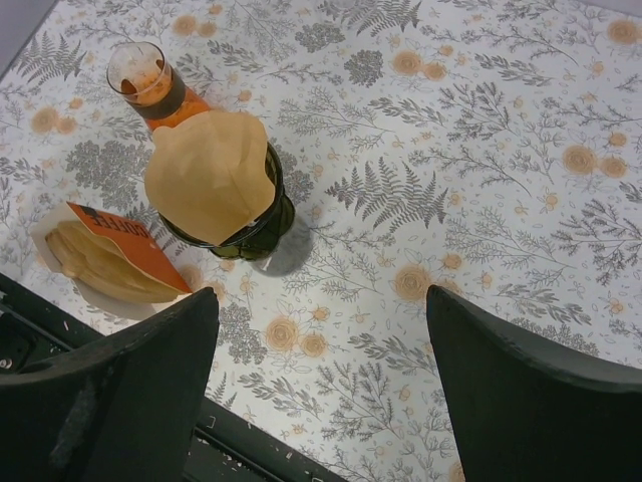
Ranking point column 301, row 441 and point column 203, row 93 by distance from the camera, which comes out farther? Point column 203, row 93.
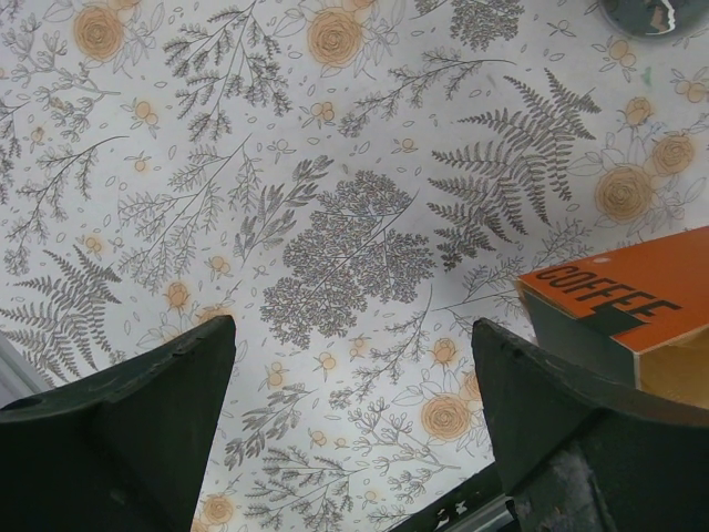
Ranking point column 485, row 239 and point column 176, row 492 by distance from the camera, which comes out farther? Point column 485, row 239.
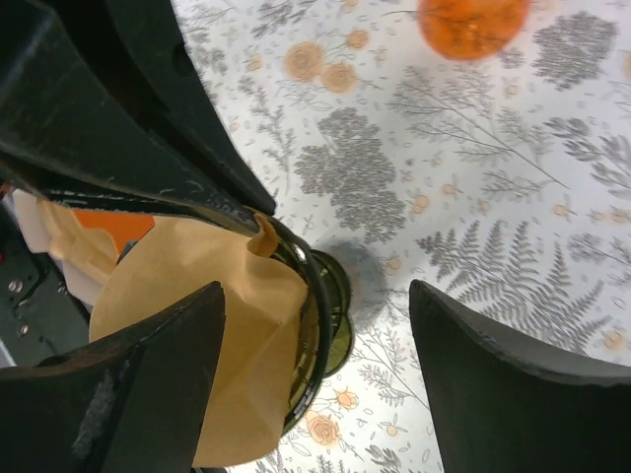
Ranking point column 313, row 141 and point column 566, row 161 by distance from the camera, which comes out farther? Point column 313, row 141.
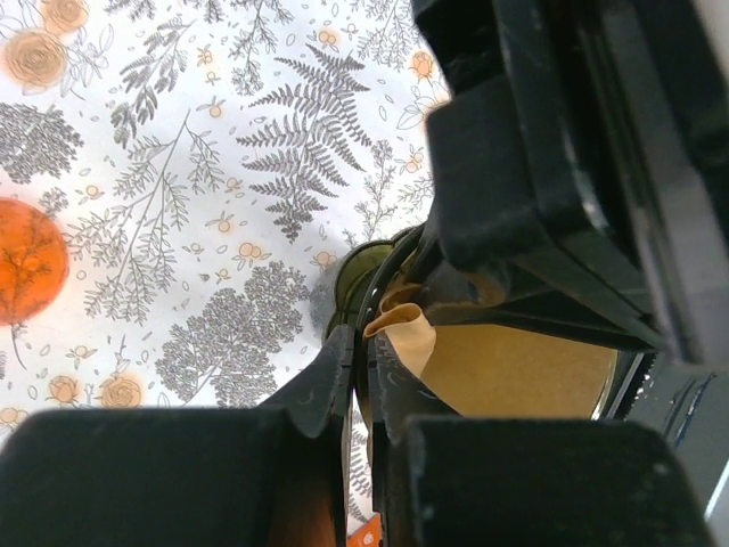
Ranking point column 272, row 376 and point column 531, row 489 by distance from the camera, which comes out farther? Point column 272, row 376.
